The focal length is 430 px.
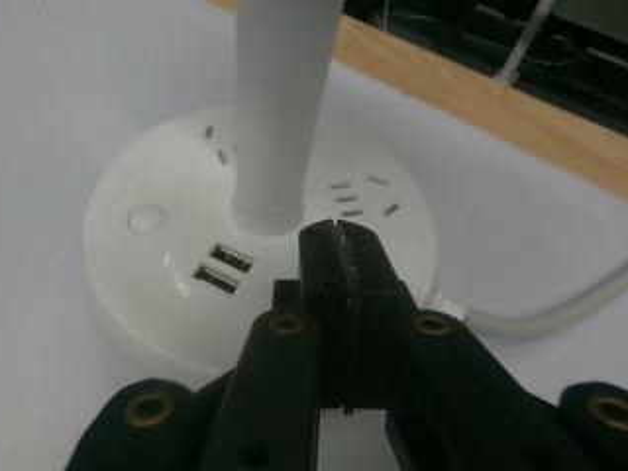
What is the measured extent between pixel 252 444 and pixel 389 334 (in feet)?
0.117

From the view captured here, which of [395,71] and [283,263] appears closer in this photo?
[283,263]

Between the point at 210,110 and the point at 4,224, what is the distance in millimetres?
89

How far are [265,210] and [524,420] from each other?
0.089 meters

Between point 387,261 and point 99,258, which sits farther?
point 99,258

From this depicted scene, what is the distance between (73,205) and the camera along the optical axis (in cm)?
16.5

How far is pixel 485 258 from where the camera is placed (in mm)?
182

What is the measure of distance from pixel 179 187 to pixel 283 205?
3.8cm

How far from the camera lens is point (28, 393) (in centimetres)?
12.1

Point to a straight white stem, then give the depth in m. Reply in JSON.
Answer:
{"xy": [283, 108], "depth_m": 0.101}

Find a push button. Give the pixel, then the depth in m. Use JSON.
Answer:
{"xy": [144, 218], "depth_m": 0.130}

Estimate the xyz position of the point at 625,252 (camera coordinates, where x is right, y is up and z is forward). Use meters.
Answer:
(0.140, -0.007, 0.198)

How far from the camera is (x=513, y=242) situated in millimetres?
191

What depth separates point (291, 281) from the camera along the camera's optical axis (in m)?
0.093

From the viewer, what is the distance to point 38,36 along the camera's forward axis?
0.230m

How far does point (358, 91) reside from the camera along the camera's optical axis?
0.245 metres

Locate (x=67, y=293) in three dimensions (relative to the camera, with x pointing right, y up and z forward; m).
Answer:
(-0.085, -0.020, 0.142)

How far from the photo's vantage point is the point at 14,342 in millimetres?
129

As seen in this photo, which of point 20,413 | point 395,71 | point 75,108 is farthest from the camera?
point 395,71

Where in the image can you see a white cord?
(587, 299)
